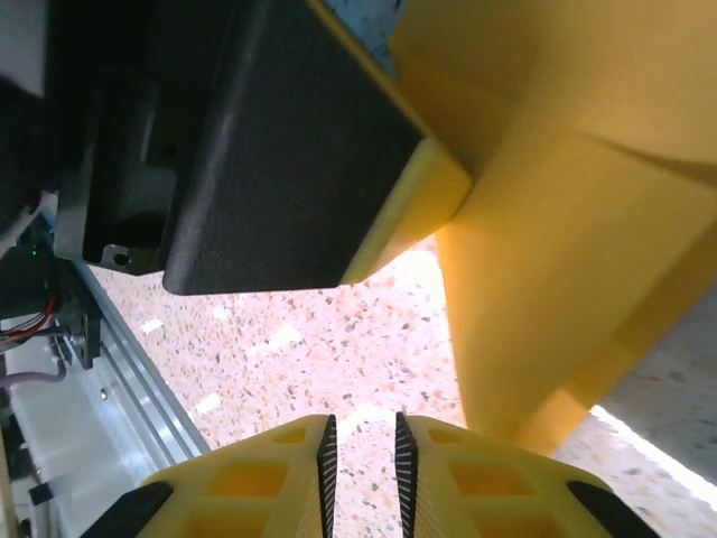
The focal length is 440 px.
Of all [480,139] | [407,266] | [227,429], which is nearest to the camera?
[480,139]

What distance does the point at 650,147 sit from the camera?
0.278ft

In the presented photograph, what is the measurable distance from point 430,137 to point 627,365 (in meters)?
0.066

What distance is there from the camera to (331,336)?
0.527ft

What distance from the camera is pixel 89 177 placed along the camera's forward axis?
74mm

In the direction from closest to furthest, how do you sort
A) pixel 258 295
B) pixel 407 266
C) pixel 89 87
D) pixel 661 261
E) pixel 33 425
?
1. pixel 89 87
2. pixel 661 261
3. pixel 407 266
4. pixel 258 295
5. pixel 33 425

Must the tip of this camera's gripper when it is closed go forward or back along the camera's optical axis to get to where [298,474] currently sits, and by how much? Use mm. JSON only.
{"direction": "back", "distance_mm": 28}

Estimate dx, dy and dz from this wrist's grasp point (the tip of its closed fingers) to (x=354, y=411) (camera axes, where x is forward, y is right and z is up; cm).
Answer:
(6.6, -0.3, -1.6)

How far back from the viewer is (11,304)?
36.1 centimetres

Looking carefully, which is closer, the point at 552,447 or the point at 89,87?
the point at 89,87

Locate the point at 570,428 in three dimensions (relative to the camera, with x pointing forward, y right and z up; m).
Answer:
(0.106, 0.051, -0.038)

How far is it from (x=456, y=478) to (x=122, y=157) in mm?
78

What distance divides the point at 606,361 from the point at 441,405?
5.0cm

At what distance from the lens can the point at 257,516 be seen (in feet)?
0.187

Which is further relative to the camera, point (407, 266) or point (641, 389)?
point (407, 266)

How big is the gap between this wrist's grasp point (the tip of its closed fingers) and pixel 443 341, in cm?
4.4

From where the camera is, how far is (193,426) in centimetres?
26.2

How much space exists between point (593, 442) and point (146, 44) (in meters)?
0.121

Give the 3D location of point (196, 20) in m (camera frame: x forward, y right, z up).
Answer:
(0.063, -0.024, 0.037)

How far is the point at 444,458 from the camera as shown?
0.069m

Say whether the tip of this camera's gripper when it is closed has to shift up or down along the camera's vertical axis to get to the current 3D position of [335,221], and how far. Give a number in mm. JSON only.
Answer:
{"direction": "up", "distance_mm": 44}

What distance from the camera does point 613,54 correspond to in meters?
0.086

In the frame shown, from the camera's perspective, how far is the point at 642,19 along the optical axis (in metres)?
0.082

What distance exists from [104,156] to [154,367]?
0.246 metres

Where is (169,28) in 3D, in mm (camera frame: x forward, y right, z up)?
(63, -27, 35)

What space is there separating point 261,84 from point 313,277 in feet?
0.127

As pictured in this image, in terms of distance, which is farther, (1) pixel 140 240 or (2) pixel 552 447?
(2) pixel 552 447
